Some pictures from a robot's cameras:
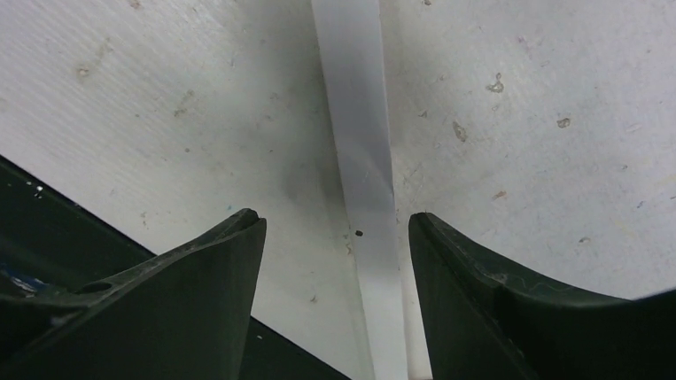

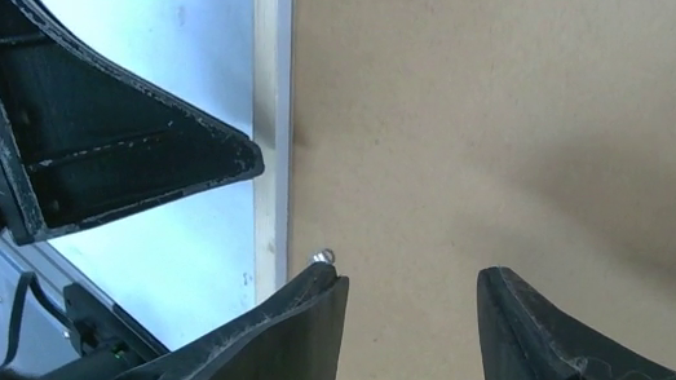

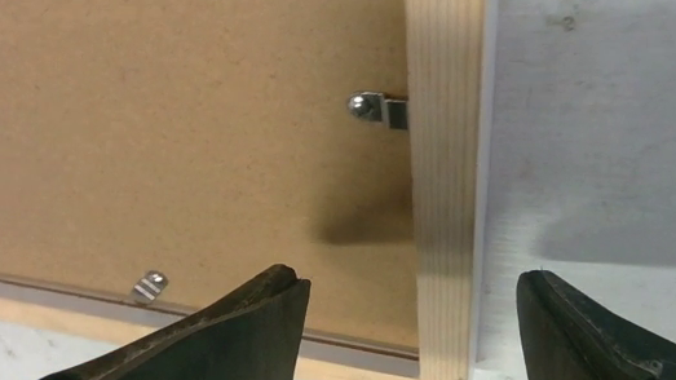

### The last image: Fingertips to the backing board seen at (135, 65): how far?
Approx. 9.3 cm

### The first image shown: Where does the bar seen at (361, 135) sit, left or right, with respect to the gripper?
Right

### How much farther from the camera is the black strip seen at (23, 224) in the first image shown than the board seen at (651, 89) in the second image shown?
2.9 cm

